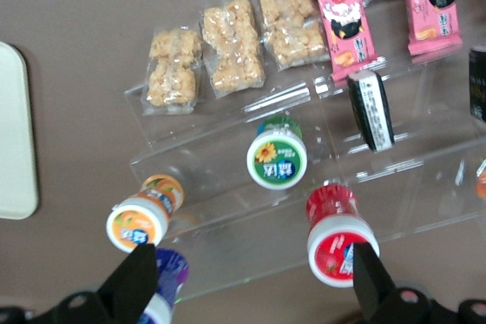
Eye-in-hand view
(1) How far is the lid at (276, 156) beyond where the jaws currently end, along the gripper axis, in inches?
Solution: ~6.1 inches
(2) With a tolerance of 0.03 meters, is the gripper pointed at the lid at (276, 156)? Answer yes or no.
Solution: Yes
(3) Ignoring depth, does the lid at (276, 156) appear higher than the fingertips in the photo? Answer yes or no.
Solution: Yes
